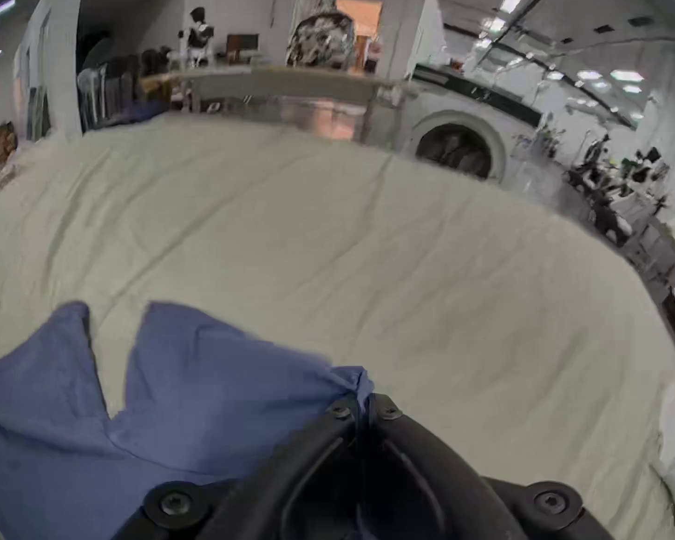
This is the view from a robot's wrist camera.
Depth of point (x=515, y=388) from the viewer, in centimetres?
Roughly 20 cm.
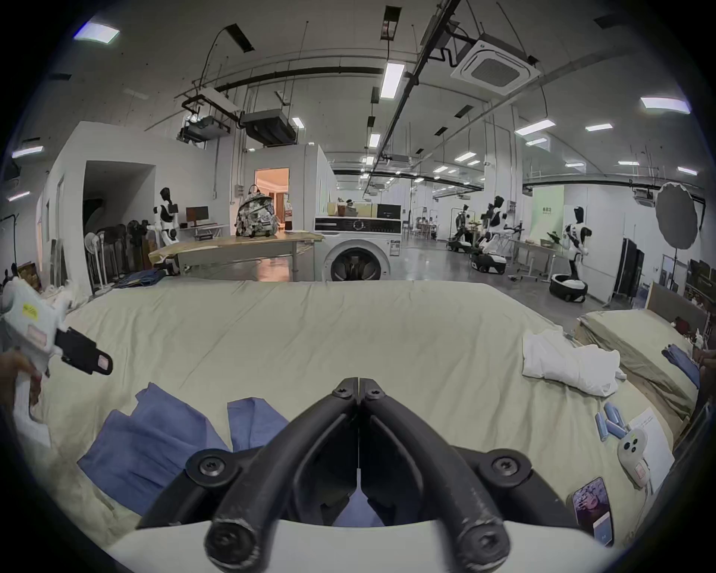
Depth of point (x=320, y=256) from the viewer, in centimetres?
Roughly 142 cm.
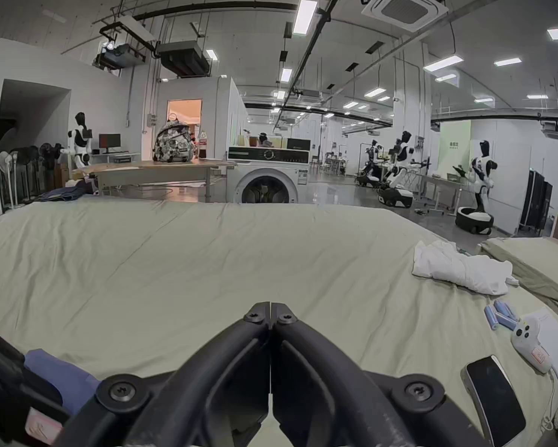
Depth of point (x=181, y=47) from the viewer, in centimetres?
Roughly 361 cm.
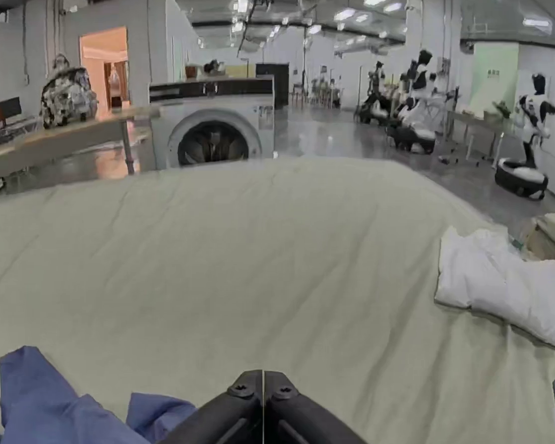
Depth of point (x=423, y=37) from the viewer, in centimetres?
Roughly 481 cm.
